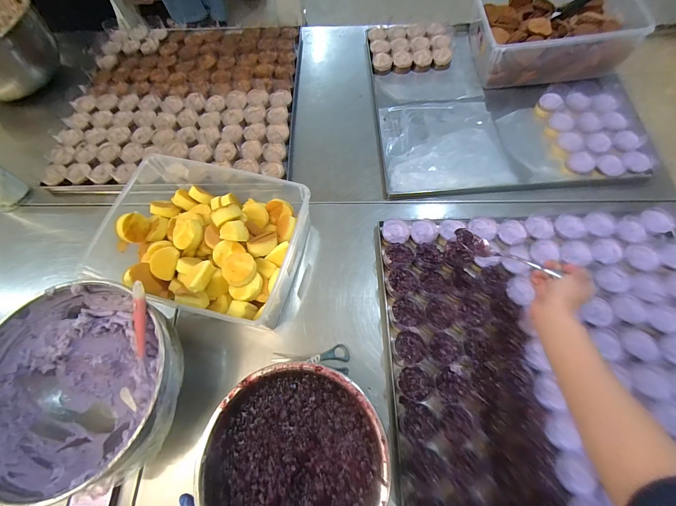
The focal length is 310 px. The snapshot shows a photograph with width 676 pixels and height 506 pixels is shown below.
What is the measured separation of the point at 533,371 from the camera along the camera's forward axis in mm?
527

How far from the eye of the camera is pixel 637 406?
0.32 meters

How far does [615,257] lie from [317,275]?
23.17 inches

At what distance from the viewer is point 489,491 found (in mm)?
463

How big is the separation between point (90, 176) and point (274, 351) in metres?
0.61

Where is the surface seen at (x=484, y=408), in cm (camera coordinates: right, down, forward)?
(23.9, 25.4, 50.5)

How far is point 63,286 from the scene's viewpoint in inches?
19.49

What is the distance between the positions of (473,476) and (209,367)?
0.54 metres

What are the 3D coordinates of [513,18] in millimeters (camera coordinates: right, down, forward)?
(467, -626, 826)

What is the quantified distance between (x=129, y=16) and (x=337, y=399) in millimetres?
2537

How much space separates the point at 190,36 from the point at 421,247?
94.1cm

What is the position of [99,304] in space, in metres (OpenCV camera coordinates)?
(-0.425, 0.092, 0.552)

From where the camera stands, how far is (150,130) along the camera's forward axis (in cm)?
78.9

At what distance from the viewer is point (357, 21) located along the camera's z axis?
2.31 metres

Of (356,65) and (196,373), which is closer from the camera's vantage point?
(196,373)

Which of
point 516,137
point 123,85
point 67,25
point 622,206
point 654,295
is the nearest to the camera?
point 654,295

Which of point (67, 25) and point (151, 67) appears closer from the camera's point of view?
point (151, 67)

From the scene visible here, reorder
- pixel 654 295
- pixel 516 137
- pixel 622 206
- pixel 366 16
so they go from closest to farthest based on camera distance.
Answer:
pixel 654 295, pixel 622 206, pixel 516 137, pixel 366 16

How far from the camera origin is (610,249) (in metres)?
0.61

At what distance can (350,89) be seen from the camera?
876 millimetres

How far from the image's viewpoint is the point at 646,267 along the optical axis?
591mm

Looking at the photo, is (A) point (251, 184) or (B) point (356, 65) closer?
(A) point (251, 184)

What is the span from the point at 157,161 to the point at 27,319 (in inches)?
14.11
